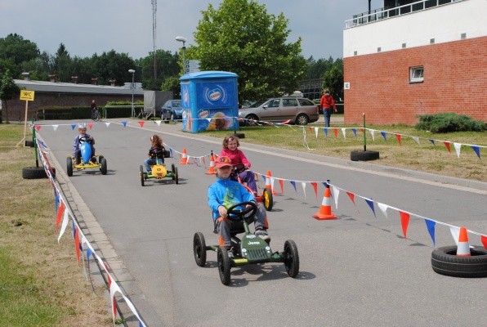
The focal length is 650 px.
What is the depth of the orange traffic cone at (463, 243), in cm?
648.8
